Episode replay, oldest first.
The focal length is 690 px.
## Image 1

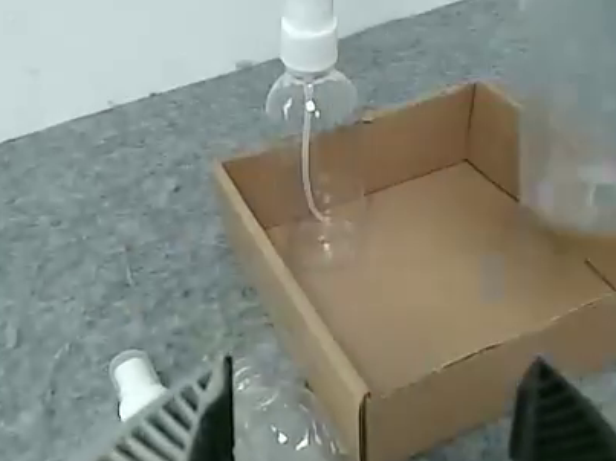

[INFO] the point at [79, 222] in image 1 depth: 0.46 metres
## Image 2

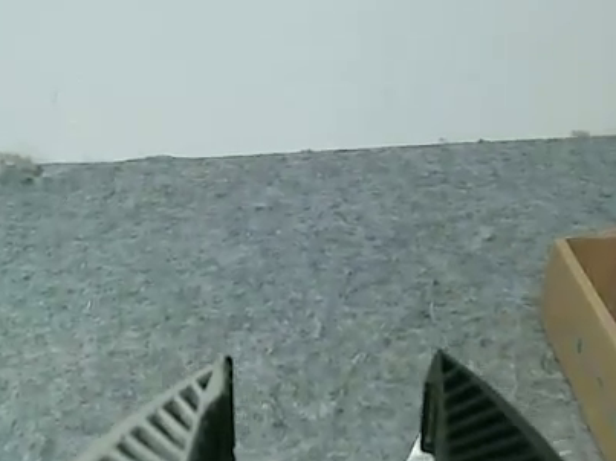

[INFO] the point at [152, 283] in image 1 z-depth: 0.41 metres
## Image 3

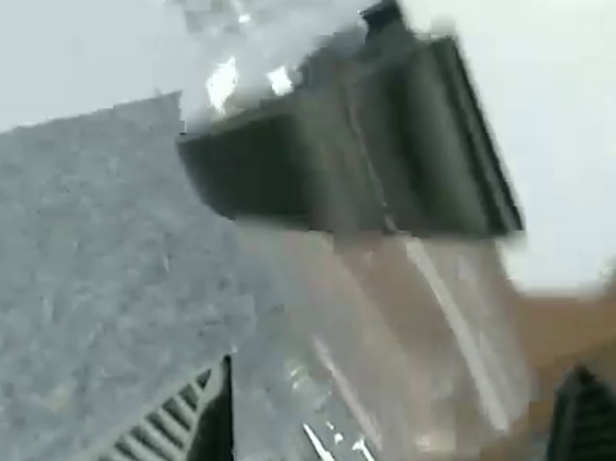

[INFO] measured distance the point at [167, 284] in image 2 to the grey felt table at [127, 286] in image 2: 0.03 metres
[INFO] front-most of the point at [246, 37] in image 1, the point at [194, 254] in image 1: the point at [194, 254] in image 1
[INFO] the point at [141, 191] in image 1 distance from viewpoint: 0.48 metres
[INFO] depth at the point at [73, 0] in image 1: 0.53 metres
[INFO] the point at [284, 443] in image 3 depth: 0.26 metres
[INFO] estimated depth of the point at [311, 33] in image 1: 0.32 metres
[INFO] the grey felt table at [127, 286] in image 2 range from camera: 0.47 metres
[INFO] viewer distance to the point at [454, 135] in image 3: 0.08 metres
